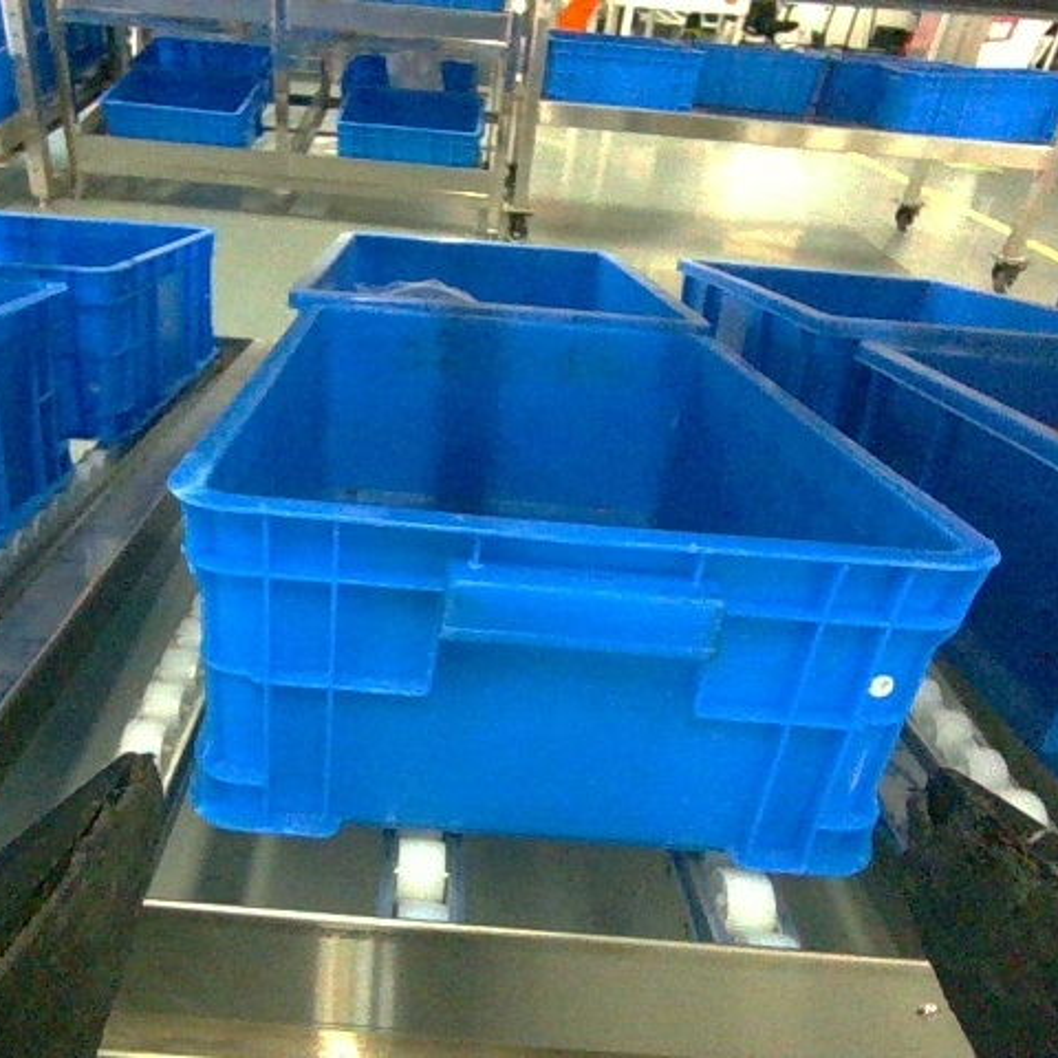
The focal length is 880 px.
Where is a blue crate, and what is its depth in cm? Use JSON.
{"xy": [541, 578], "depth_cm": 30.7}
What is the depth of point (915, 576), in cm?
32.8
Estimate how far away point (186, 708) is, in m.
0.457
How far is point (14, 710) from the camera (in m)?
0.460
